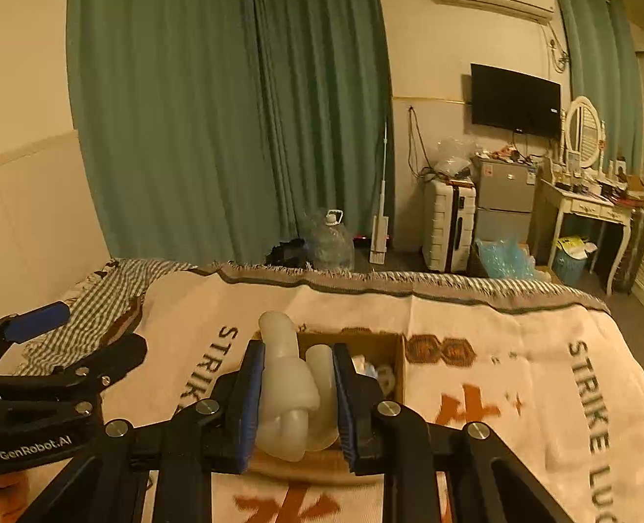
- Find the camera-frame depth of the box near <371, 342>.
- approx. 1.4 feet
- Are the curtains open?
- No, the curtains are closed.
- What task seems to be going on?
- Moving a white object at a box
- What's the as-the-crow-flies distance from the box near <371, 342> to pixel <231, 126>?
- approx. 5.4 feet
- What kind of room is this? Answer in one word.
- Bedroom
